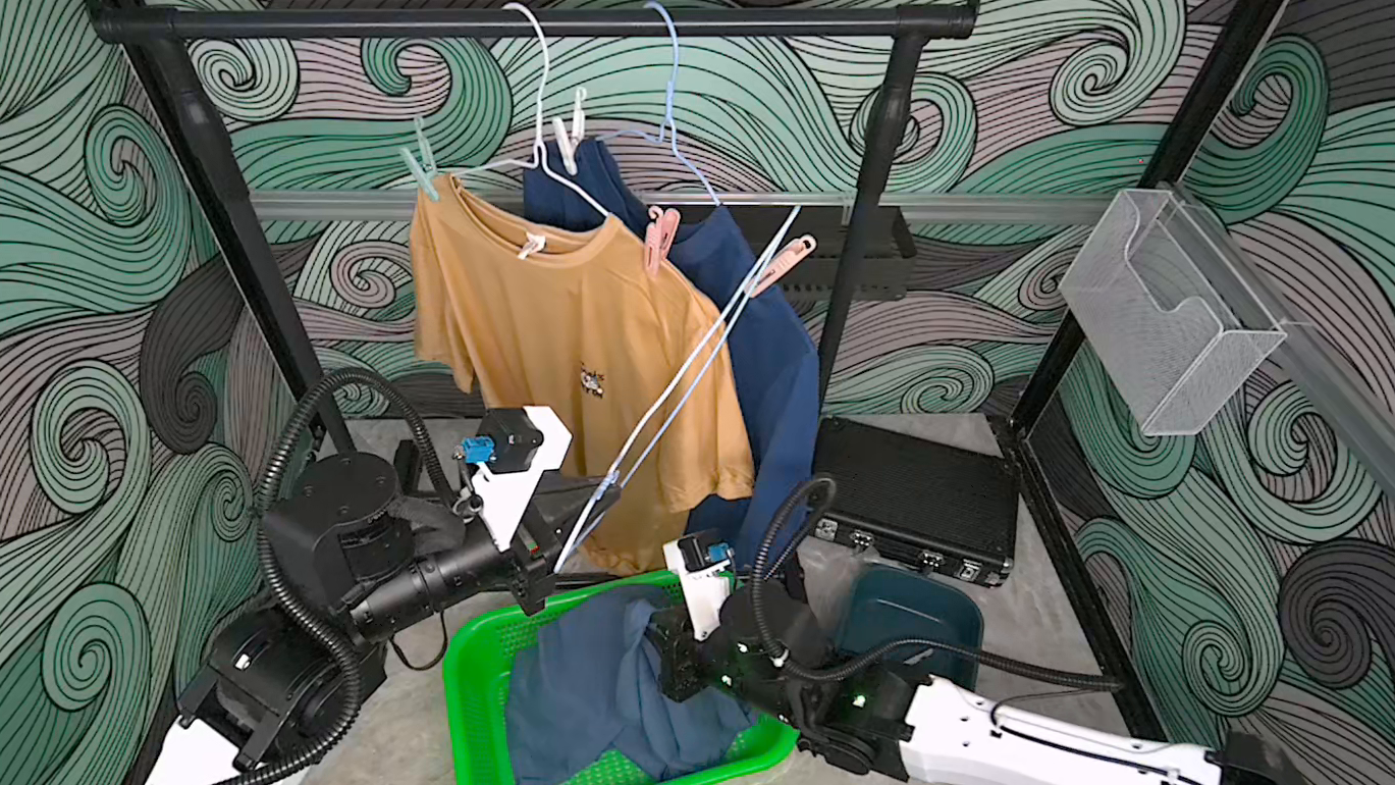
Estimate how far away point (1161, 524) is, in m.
0.963
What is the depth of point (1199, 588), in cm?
90.0
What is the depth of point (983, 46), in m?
0.846
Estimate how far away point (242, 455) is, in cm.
106.1
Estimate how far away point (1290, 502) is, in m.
0.776
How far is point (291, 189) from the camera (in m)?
0.970
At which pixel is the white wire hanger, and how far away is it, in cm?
(542, 160), 62.9 cm
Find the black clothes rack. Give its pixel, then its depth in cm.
(170, 32), 54.9 cm
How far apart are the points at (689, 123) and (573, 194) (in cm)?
35.5
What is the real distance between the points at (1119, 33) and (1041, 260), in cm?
29.7
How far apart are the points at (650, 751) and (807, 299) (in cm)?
51.2
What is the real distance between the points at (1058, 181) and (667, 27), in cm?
67.4
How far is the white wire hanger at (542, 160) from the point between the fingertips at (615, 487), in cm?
29.5
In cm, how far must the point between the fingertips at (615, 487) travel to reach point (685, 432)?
17.4
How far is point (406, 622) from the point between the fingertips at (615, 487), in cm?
17.5
